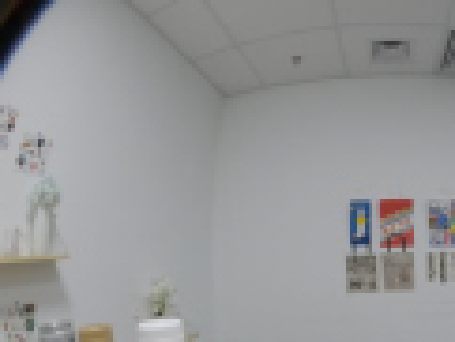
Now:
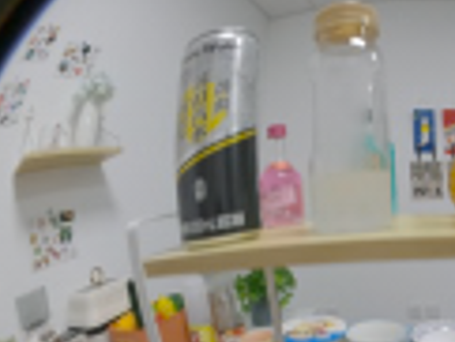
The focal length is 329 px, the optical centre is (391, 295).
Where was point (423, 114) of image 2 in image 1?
[359, 206]
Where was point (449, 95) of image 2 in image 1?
[391, 184]
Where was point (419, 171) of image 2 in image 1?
[355, 264]
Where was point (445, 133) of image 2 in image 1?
[381, 224]
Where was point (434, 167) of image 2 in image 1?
[370, 260]
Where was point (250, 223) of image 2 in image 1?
out of view
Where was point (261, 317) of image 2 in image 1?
out of view
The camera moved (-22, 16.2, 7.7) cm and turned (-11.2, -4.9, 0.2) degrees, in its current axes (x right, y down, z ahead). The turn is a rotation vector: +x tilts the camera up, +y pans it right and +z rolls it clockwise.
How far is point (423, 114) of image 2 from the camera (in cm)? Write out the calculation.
In image 1: (359, 206)
Lens distortion: too large to triangulate
Depth by eye ≈ 174.1 cm
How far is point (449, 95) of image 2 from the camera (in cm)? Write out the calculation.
In image 1: (391, 184)
Lens distortion: too large to triangulate
Depth by eye ≈ 170.5 cm
